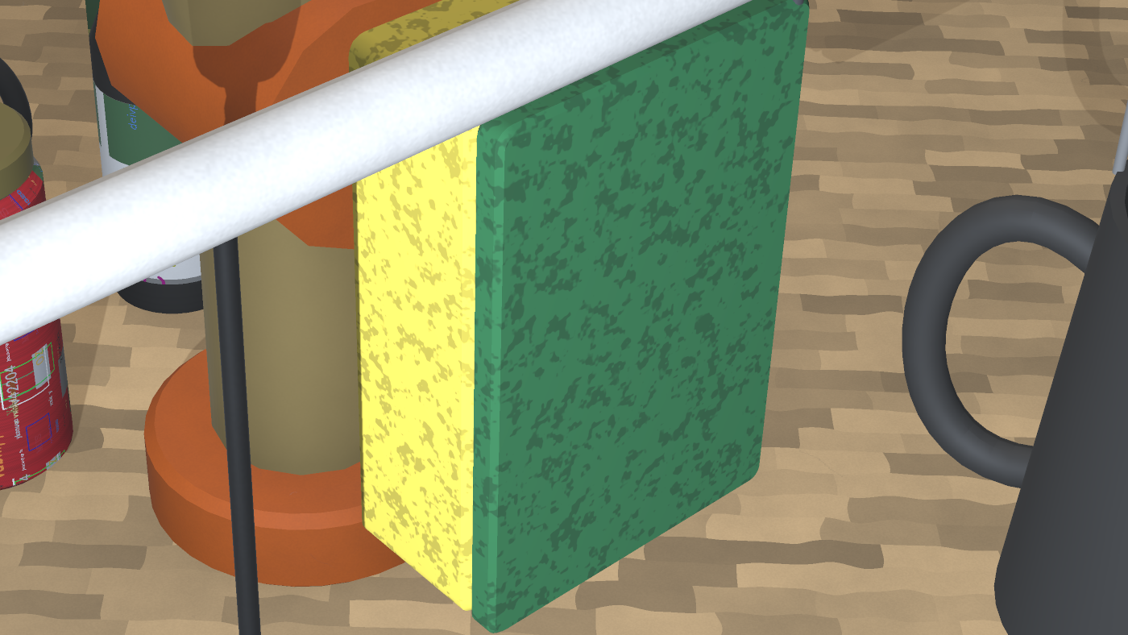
With the mug at x=1079, y=425 as zero, what's the depth of the point at x=918, y=184 in mm?
Answer: about 570 millimeters
What is the true 3D distance from the point at x=918, y=184 to the sponge at x=574, y=309 in mm?
Answer: about 709 millimeters
When you look at this picture and think about how far things are from the camera, which would you say is nearer, the sponge at x=574, y=309 or the point at x=309, y=209?
Answer: the sponge at x=574, y=309
What is the direct line distance between the point at x=1057, y=193 and the mug at x=1079, y=425 in mm?
Answer: about 586 millimeters
Say the depth of the point at x=1057, y=193. In mm, please.
Answer: about 1039 millimeters
Between the point at x=3, y=479 and the point at x=145, y=230, how far is it in mm?
Answer: about 594 millimeters
